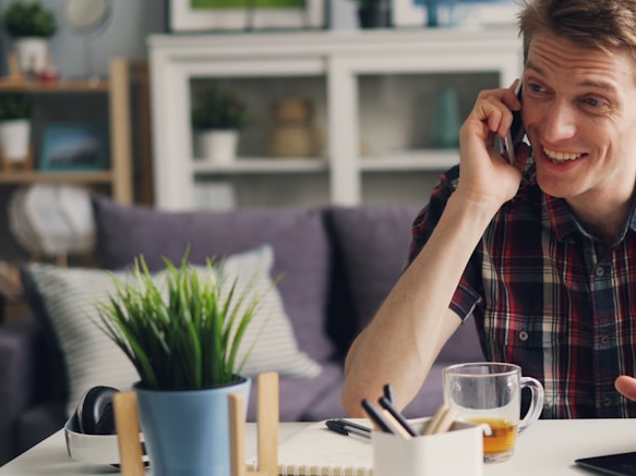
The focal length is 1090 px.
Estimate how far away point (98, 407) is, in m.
1.142
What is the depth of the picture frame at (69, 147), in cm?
397.7
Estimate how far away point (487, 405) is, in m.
1.118
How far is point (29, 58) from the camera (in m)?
3.877
